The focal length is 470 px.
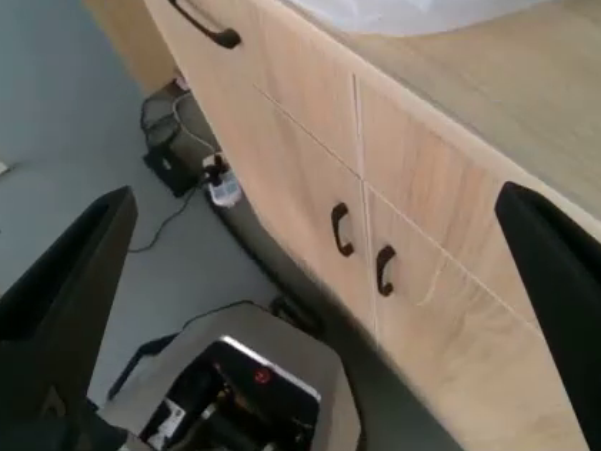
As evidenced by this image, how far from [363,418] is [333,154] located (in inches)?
30.25

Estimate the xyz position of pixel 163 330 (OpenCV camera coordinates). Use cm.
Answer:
(-34.8, 26.7, 118.5)

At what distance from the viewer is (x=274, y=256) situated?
1.207m

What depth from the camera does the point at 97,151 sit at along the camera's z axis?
1475 millimetres

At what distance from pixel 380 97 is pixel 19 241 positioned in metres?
1.416

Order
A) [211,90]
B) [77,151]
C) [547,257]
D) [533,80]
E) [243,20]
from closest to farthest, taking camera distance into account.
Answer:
[547,257] → [533,80] → [243,20] → [211,90] → [77,151]

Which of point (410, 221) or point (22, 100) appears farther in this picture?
point (22, 100)

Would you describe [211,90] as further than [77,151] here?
No

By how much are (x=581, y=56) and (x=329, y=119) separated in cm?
17.3

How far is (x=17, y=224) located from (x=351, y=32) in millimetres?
1439

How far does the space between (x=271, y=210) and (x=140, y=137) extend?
2.505 ft

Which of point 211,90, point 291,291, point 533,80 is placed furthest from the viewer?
point 291,291

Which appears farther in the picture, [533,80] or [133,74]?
[133,74]

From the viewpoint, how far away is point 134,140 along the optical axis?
146.7 centimetres

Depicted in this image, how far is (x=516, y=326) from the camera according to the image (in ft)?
1.201

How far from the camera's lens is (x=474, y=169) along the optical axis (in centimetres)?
25.9

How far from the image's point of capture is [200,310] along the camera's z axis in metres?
1.187

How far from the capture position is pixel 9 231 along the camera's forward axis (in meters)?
1.398

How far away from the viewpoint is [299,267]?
118.3 centimetres

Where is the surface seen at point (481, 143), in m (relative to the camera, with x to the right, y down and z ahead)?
(0.094, -0.043, 0.245)

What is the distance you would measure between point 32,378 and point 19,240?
1539 mm

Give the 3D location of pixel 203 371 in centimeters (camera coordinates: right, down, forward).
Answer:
(-18.2, 27.4, 87.5)

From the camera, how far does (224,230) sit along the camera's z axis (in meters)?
1.269
